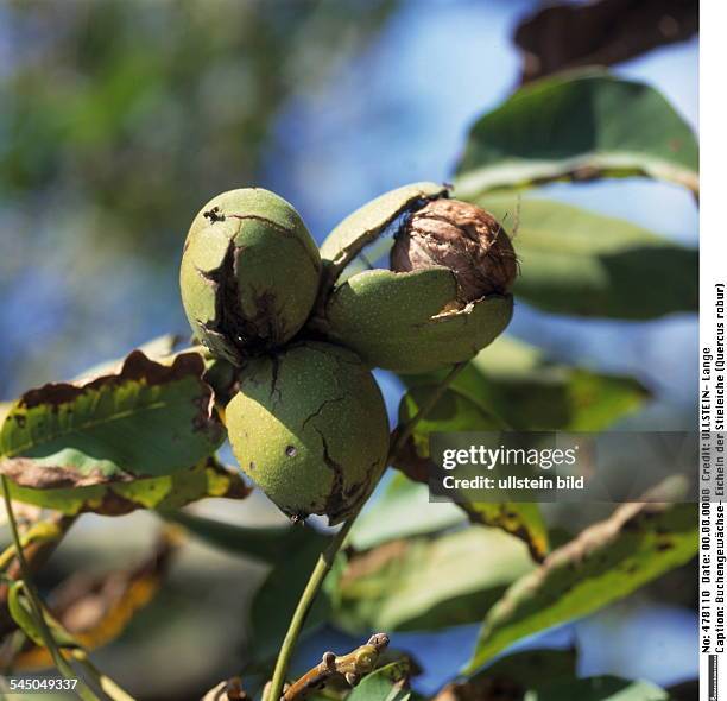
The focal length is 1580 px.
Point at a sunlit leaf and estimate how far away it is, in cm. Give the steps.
Pixel: (579, 137)
Edges: (467, 144), (690, 130)
Size in the image = √((690 - 467)² + (144 - 130)²) = 223 px
True size ≈ 7.7 cm
Depth = focal length · true size / size in the image = 1580 · 7.7 / 223 = 54.6 cm
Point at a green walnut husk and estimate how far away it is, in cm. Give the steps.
Pixel: (406, 297)
Edges: (330, 235), (480, 349)
Size in the image = √((480 - 330)² + (349 - 235)²) = 188 px
True size ≈ 4.8 cm
Depth = focal length · true size / size in the image = 1580 · 4.8 / 188 = 40.3 cm
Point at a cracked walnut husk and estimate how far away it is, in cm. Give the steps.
Pixel: (309, 429)
Edges: (283, 351), (340, 522)
Size in the image = √((340 - 283)² + (522 - 351)²) = 180 px
True size ≈ 4.4 cm
Depth = focal length · true size / size in the image = 1580 · 4.4 / 180 = 38.6 cm
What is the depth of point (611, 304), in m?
0.57
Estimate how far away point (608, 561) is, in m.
0.48
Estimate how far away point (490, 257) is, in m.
0.40
